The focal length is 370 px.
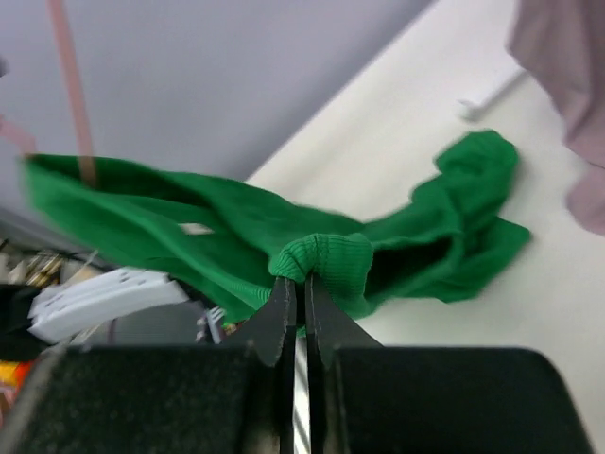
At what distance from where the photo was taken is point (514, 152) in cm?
42.9

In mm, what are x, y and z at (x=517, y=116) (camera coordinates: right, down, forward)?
(274, -148, 476)

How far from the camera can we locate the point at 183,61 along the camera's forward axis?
63.1cm

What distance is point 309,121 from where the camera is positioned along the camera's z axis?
2.448ft

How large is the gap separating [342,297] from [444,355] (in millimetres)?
115

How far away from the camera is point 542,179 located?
0.418 meters

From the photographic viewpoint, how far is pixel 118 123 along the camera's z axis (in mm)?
648

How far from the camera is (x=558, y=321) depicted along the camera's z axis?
0.344m

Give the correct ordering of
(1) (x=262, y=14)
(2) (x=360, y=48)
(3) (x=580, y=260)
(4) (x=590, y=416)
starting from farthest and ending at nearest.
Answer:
1. (2) (x=360, y=48)
2. (1) (x=262, y=14)
3. (3) (x=580, y=260)
4. (4) (x=590, y=416)

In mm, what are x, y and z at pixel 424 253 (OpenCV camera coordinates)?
(124, 24, 388)

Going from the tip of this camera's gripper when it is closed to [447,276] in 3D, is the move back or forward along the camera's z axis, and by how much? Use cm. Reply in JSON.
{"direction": "forward", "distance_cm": 23.8}

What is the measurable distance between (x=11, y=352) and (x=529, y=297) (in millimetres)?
618

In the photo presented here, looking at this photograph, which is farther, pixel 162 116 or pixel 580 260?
pixel 162 116

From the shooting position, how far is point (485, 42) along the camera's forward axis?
0.574m

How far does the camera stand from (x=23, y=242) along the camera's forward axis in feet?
2.336

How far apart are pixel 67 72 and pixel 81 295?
35.8 cm

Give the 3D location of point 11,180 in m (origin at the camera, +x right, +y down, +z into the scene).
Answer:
(-0.515, -0.089, 0.640)

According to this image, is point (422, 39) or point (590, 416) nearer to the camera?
point (590, 416)

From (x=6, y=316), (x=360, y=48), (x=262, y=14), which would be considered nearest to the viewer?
(x=6, y=316)

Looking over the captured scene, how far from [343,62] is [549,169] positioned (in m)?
0.469

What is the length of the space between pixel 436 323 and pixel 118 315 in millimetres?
406

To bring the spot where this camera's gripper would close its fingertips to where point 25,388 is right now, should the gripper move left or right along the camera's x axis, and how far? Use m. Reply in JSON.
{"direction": "left", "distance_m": 0.023}

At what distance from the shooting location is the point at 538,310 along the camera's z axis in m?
0.358

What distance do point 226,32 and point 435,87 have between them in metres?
0.363

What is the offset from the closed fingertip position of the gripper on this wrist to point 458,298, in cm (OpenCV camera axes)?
(16.4, 5.3, 24.5)

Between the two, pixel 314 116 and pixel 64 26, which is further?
pixel 314 116

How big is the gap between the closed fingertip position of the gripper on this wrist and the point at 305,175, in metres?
0.533
